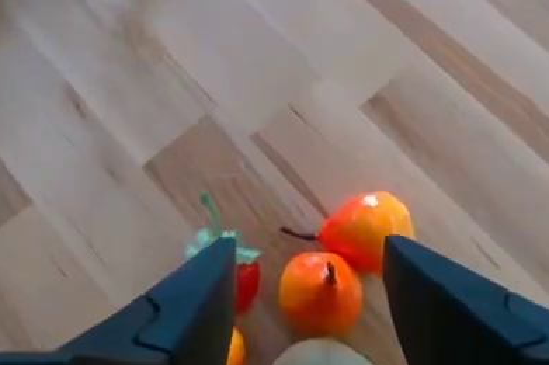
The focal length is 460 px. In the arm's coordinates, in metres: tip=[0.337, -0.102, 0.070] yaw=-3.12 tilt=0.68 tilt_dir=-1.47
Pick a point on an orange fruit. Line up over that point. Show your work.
Orange fruit: pixel (319, 288)
Spot straight below the gripper: (314, 272)
Offset right in the picture ≈ 0.002 m
Offset up in the picture ≈ -0.006 m
Picture right, in the arm's axes = (cos(yaw), sin(yaw)) = (cos(-3.12), sin(-3.12)) = (-1.000, -0.022)
Picture up, in the arm's axes = (-sin(yaw), cos(yaw)) = (0.022, -1.000)
Move = offset right × picture right + offset up × picture up = 0.002 × (-1.000, -0.022) + (-0.006) × (0.022, -1.000) = (-0.002, 0.006) m
Target = tip + move = (0.337, -0.102) + (-0.002, 0.006) = (0.335, -0.096) m
Length of the move = √((-0.002)² + 0.006²) = 0.006 m
Lined up already (within 0.02 m)? 0.006 < 0.02, so yes
